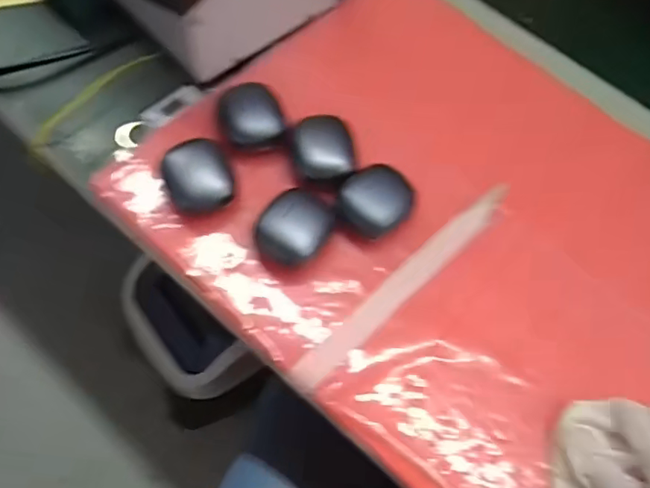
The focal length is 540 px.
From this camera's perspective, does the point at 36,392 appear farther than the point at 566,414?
Yes

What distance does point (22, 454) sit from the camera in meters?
0.937

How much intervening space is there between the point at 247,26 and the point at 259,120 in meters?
0.087

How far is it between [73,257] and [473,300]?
650 mm

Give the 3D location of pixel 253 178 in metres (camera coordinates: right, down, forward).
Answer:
(-0.053, -0.049, 0.406)

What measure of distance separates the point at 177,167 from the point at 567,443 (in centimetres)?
31.6

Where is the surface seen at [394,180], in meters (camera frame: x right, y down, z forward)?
(0.050, -0.046, 0.387)

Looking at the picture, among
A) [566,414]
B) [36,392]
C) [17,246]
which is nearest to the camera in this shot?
[566,414]

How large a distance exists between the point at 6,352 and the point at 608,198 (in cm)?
93.7

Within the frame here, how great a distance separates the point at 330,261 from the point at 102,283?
0.718m

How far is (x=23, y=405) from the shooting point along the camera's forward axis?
0.943 meters

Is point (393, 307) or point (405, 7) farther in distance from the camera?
point (405, 7)

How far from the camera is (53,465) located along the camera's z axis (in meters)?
0.964

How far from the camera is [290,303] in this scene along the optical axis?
378 mm

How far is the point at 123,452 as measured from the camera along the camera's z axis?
3.353ft

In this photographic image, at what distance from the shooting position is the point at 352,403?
34.4 centimetres

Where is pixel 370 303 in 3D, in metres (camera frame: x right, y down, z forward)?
(0.032, 0.041, 0.373)

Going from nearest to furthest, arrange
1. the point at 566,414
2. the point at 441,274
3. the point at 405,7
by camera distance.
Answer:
the point at 566,414 → the point at 441,274 → the point at 405,7

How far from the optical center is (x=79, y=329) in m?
0.979

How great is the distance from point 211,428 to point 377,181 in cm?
83.0

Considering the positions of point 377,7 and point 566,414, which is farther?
point 377,7

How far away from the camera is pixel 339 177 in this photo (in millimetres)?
392

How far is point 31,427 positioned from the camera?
0.951m
